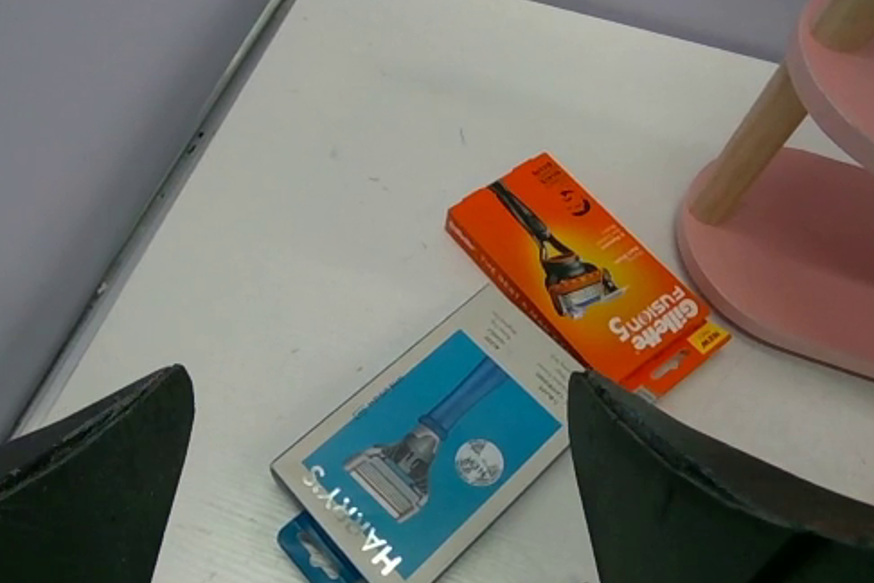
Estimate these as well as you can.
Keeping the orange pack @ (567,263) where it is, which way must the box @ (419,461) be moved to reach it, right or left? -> right
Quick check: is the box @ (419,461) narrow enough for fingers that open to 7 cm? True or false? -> false
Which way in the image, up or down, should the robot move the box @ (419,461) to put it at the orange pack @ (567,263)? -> up
